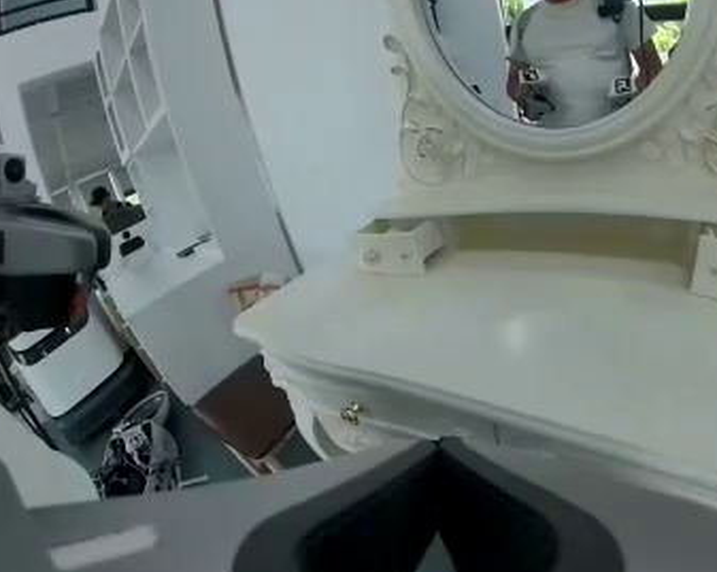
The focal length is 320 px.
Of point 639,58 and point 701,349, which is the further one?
point 639,58

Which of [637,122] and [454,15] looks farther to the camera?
[454,15]

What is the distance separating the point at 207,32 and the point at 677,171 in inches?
52.15

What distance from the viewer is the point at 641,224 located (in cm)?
37.2

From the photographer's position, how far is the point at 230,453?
130.2cm

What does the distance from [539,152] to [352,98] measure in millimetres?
467

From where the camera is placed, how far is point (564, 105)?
411 mm

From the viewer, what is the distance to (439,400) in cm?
29.3

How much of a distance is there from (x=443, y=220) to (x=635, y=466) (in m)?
0.465

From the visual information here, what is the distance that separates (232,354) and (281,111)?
0.792m

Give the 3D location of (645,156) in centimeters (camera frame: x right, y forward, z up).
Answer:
(41.7, 33.8, 20.5)

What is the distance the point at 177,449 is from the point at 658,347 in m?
1.804

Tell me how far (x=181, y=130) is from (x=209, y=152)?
10.9 cm

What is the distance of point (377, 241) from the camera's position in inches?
21.28

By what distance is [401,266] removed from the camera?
20.98 inches

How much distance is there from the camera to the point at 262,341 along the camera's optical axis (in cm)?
51.1

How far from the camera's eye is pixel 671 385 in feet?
0.599

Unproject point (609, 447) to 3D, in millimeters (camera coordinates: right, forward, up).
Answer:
(182, 177, -126)

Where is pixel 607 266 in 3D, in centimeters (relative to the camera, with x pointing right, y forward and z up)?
(34.5, 36.2, 2.9)

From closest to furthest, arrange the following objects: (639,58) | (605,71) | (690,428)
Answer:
(690,428) < (639,58) < (605,71)

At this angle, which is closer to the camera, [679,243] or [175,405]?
[679,243]

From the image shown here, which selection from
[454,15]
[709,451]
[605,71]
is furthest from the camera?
[454,15]

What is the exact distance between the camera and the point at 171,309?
96.8 cm
